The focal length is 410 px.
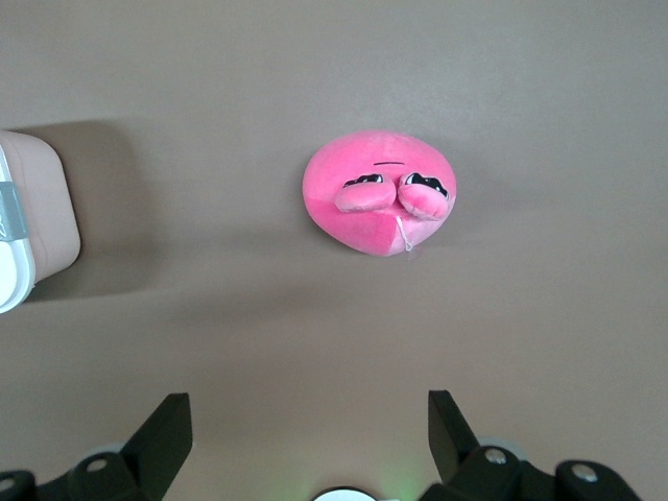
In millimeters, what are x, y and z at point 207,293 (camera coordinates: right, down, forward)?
(-198, 64, 618)

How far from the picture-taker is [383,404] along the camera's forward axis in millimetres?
649

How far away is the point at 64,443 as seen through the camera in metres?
0.683

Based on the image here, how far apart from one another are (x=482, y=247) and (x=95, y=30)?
61.5 centimetres

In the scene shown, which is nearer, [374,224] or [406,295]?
[374,224]

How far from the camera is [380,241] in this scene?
18.64 inches

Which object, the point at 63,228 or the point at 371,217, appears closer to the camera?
the point at 371,217

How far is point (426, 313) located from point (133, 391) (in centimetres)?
49.2

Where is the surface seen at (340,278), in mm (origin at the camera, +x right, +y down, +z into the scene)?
(6, 39, 606)

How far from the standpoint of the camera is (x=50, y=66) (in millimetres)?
552

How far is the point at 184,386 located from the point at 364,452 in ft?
1.039

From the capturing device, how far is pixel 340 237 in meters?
0.501

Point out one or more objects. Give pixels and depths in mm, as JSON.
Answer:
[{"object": "box", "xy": [32, 213], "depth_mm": 483}, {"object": "toy", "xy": [380, 192], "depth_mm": 394}]

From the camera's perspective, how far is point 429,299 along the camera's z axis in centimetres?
60.8

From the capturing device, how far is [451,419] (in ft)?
0.415

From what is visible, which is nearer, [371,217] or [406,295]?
[371,217]

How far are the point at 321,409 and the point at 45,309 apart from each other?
1.530 ft

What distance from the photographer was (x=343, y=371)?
0.638 metres
